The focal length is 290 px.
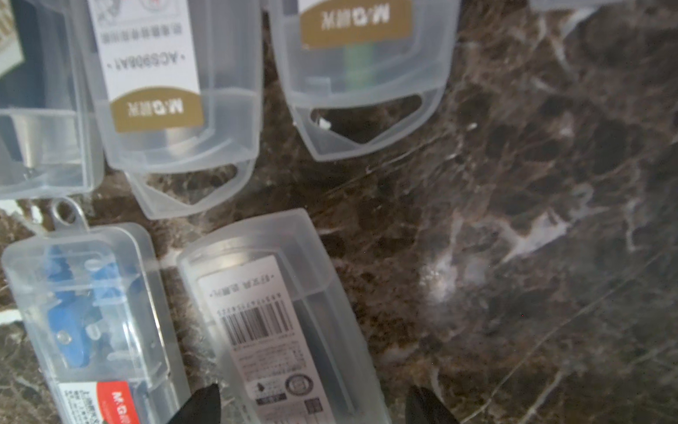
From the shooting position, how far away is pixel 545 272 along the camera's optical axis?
0.325ft

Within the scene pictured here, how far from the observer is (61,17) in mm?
69

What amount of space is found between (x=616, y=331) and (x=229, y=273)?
0.125 meters

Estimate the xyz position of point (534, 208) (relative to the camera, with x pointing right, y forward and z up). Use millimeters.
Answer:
(58, 95, 1)

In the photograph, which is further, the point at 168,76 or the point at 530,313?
the point at 530,313

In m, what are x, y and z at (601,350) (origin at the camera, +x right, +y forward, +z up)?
(0.087, 0.105, -0.044)

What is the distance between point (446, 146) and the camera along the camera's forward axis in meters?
0.091

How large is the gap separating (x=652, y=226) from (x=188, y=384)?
0.163 m

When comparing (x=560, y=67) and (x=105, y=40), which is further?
(x=560, y=67)

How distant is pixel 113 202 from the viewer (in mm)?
95

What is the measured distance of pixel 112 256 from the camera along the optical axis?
0.271 ft

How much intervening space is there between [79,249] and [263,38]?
8.1 centimetres

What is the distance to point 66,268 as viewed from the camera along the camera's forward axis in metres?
0.082

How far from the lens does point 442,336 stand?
104mm

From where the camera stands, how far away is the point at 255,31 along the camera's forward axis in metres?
0.073

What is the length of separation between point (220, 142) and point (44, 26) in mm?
50

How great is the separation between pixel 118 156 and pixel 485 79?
101 millimetres

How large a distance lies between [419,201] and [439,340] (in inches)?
1.85

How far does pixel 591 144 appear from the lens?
9.2 centimetres

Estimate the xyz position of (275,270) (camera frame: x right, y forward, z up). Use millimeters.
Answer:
(-18, 79, -15)
